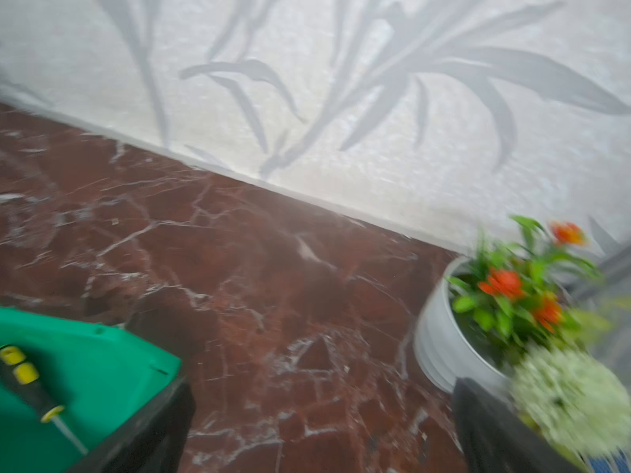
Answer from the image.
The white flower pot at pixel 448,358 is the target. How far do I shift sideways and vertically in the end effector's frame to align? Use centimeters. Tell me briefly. It's 12.9 cm to the right and 13.1 cm down.
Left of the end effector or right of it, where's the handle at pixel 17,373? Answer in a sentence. From the hand's current position, the handle at pixel 17,373 is to the left.
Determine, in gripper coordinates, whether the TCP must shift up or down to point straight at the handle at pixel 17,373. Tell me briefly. Move the gripper down.
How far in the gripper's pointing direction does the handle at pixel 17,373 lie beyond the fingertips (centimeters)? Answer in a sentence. The axial distance from the jaws to the handle at pixel 17,373 is 10.5 cm.
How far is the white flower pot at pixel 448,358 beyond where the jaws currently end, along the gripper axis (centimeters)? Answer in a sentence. Projected onto the approach axis, the distance from the fingertips to the white flower pot at pixel 448,358 comes to 12.1 cm.
